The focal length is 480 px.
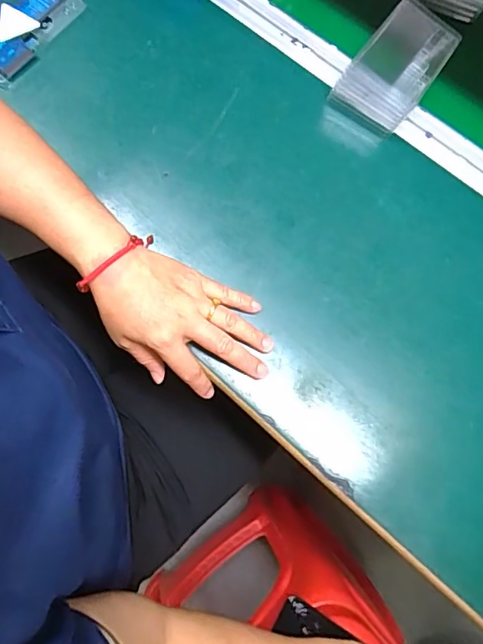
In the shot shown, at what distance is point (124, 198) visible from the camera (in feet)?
1.434

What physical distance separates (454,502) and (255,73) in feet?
1.380

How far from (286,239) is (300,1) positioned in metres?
0.281

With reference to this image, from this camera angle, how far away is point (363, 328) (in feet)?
1.428

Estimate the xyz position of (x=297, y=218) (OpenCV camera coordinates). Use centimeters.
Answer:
(5.0, -9.9, 44.6)

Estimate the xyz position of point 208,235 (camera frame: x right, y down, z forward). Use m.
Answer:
(-0.032, -0.083, 0.442)

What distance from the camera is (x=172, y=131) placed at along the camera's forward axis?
44.3cm

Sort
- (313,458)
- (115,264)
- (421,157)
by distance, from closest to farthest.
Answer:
1. (115,264)
2. (313,458)
3. (421,157)

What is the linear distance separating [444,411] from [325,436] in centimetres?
10.2

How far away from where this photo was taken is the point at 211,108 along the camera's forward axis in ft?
1.474

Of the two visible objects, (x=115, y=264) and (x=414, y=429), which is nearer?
(x=115, y=264)

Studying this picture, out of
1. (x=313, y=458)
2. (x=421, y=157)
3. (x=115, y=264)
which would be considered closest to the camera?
(x=115, y=264)

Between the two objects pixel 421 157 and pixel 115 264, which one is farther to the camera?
pixel 421 157

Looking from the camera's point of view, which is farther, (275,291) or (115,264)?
(275,291)

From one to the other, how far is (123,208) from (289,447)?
10.04 inches

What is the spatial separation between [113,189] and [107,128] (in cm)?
6.2

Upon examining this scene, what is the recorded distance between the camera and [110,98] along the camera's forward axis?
0.440 m

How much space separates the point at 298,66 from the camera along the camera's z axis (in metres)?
0.473

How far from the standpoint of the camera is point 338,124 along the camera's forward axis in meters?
0.460

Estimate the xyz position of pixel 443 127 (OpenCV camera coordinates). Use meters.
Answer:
(0.201, -0.197, 0.478)

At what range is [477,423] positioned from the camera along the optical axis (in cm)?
44.2

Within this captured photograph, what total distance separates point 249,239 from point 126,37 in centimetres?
25.0

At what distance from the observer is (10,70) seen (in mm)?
438
